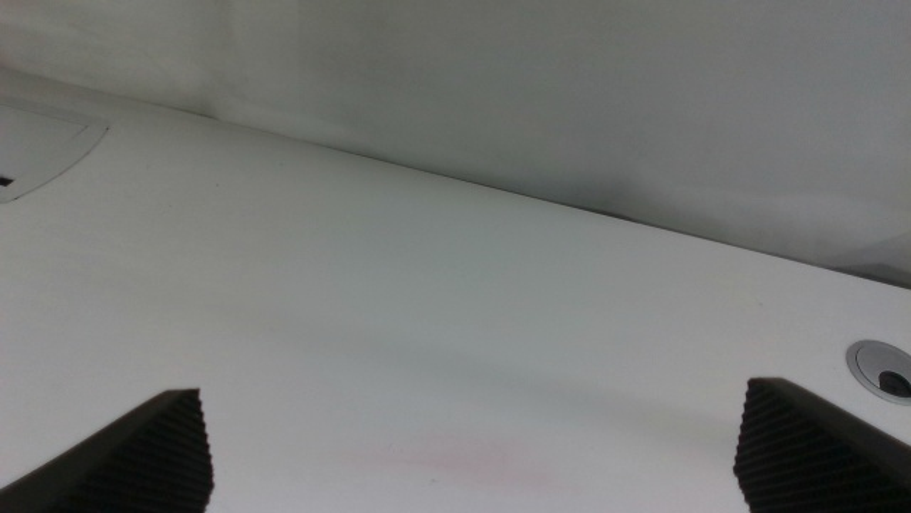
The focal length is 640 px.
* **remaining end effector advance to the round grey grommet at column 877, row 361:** 300mm.
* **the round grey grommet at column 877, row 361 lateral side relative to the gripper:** Right.
